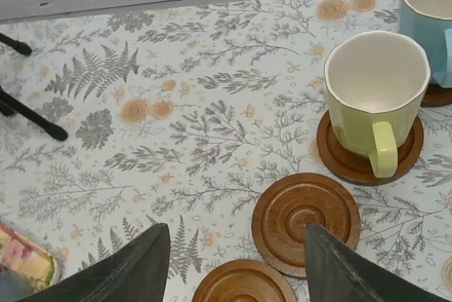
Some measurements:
Suppose the right side of the image were blacked out. Would the light blue cup near (x=449, y=1) be hidden?
Options: no | yes
-> yes
Which side of the light blue cup near (x=449, y=1), right or left in the camera view, faces away from the yellow-green cup near (x=376, y=95)?
Options: right | left
-> right
Of the left or right border of the picture, which does the yellow-green cup near (x=376, y=95) sit nearer to?
Options: right | left
-> right
